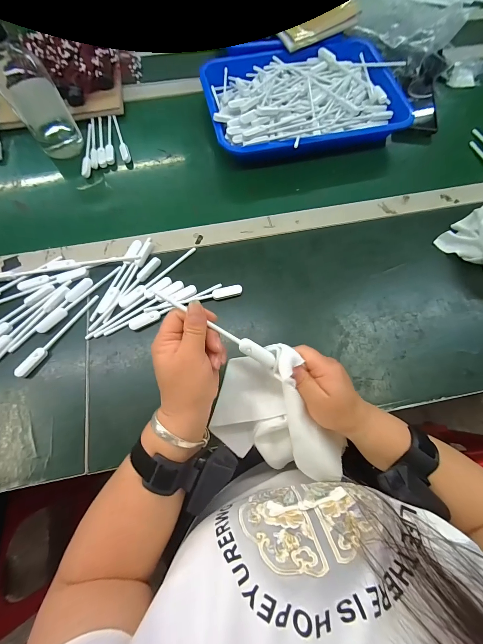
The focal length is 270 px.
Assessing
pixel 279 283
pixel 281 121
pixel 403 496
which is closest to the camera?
pixel 403 496

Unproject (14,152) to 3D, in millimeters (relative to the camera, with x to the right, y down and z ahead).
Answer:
(-445, -334, 523)

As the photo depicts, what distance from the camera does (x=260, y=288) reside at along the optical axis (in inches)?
15.83

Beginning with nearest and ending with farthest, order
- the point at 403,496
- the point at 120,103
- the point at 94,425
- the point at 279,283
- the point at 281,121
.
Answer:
the point at 403,496, the point at 94,425, the point at 279,283, the point at 281,121, the point at 120,103

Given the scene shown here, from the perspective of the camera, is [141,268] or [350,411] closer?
[350,411]

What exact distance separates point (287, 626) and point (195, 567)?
8.0 centimetres

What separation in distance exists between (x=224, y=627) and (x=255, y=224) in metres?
0.456

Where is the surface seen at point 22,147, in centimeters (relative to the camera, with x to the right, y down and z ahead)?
(-43.5, -34.6, 52.8)

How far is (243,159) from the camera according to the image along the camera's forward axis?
480 millimetres

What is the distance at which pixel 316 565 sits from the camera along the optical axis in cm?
20.8

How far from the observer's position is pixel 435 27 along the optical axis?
1.897ft

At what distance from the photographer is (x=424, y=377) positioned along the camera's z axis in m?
0.366

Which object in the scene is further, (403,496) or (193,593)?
(403,496)

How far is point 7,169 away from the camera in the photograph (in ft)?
1.656

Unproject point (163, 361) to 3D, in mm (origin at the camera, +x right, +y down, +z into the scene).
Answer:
(-72, 37, 248)

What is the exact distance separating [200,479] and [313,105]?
641 millimetres

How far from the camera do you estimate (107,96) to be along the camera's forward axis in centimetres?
53.6

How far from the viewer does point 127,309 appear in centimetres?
38.6

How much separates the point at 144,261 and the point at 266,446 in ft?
1.043

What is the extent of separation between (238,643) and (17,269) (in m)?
0.505

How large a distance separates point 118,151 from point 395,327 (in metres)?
0.578

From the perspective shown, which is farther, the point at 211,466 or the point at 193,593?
the point at 211,466

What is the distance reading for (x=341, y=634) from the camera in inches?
6.26
